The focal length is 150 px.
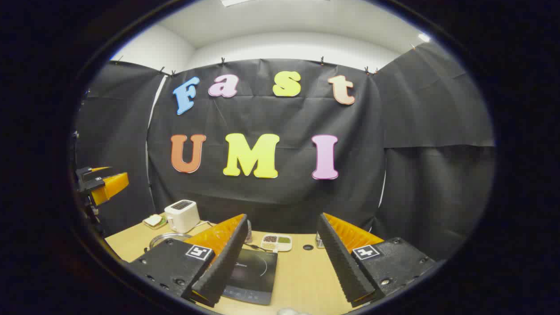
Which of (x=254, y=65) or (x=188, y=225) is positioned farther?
(x=254, y=65)

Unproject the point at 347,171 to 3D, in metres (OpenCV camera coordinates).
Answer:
(0.419, 0.098, 0.814)

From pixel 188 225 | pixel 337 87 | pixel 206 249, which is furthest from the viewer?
pixel 337 87

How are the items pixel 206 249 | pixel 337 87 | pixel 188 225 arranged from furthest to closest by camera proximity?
pixel 337 87
pixel 188 225
pixel 206 249

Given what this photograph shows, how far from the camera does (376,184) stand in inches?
30.08

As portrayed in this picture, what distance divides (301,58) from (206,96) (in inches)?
33.31

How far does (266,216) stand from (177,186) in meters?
0.743

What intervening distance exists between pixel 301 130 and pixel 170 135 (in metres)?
1.033

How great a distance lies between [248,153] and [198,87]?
79.1cm

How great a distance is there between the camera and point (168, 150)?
90.5 cm

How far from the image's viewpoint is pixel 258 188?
0.872 meters

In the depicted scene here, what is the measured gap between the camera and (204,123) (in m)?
0.885

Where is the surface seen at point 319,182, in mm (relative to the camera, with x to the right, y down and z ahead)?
(238, 174, 834)

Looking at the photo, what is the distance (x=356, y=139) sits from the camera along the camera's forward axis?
0.809m

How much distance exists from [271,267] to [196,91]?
4.551 feet

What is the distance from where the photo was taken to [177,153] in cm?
89.7

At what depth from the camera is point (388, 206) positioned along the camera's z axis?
0.644 metres

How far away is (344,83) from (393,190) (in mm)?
873

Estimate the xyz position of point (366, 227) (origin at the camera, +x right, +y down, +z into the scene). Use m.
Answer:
(0.624, 0.561, 0.767)

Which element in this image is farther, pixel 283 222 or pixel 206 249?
pixel 283 222

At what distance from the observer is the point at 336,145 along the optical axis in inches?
32.36

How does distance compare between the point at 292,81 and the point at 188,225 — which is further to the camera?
the point at 292,81

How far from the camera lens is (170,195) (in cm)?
89.6
